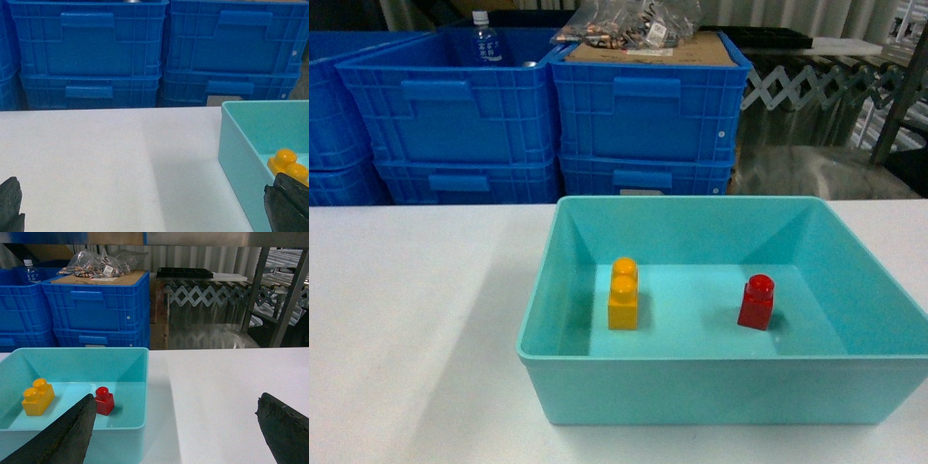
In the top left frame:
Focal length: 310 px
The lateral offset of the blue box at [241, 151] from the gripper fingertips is 14.6 cm right.
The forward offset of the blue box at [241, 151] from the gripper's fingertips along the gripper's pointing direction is 23.2 cm.
